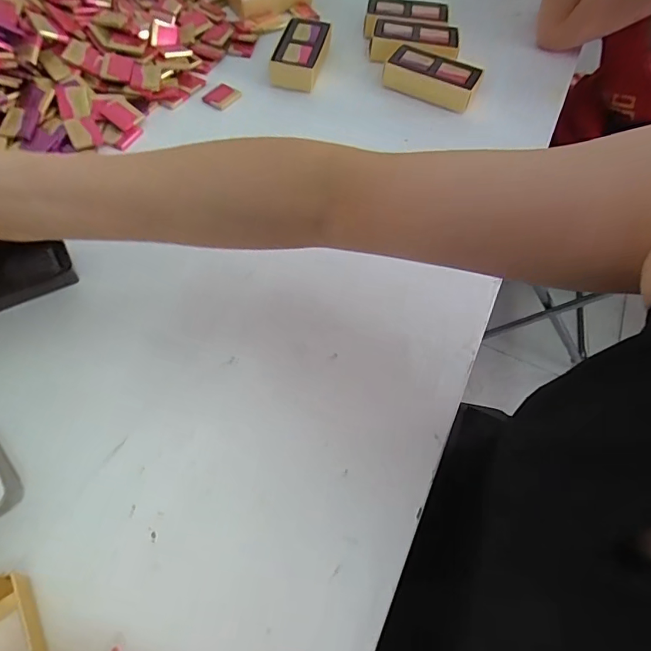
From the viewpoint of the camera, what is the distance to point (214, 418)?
0.357 metres

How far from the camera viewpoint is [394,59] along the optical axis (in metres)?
0.579

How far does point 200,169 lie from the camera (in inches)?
12.07

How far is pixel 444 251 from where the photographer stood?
0.974 feet

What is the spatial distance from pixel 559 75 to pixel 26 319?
0.746 metres

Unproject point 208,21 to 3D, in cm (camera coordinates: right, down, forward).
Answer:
(-15.9, -41.3, 61.3)

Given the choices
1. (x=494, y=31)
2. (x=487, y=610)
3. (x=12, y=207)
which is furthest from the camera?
(x=494, y=31)

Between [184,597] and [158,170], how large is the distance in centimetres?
27.8

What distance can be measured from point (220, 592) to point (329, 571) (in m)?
0.073

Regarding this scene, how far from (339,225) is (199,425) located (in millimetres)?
187

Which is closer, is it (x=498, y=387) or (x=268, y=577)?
(x=268, y=577)

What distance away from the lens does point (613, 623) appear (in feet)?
1.134

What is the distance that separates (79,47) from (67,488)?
504mm

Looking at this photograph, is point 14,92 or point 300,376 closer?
point 300,376

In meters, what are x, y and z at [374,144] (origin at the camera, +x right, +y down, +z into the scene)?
(0.070, -0.259, 0.647)

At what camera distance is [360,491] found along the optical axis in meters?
0.335

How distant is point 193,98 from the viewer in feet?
1.808

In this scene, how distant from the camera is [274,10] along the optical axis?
65.2 cm

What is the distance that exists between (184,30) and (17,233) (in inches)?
17.01

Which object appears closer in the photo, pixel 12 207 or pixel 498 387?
pixel 12 207

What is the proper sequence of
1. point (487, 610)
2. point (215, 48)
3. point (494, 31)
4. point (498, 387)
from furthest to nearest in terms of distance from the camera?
point (498, 387) > point (494, 31) > point (215, 48) > point (487, 610)

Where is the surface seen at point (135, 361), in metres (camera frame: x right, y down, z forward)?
(-0.160, 0.030, 0.381)

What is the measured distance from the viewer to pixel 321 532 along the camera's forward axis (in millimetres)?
319
